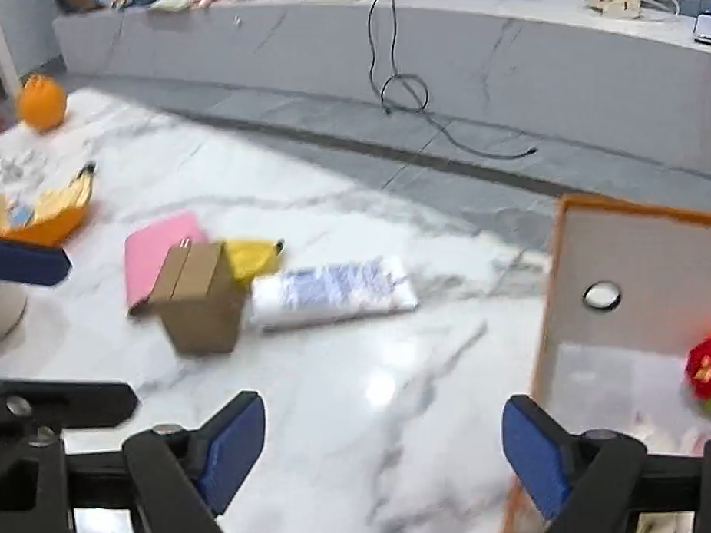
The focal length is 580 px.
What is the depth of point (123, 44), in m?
2.010
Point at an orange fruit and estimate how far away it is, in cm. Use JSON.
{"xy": [43, 102], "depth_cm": 74.1}
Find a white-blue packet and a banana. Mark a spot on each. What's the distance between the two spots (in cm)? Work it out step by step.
White-blue packet: pixel (335, 292), depth ≈ 40.6 cm
Banana: pixel (51, 212), depth ≈ 53.5 cm
Difference across the image ≈ 33.2 cm
Depth difference = 53.5 - 40.6 = 12.9 cm
Straight-line distance = √(difference across the image² + depth difference²) = √(33.2² + 12.9²) = 35.6 cm
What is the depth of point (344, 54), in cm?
154.7
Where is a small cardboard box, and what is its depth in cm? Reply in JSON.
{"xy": [204, 300], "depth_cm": 36.0}
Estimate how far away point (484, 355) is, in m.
0.374
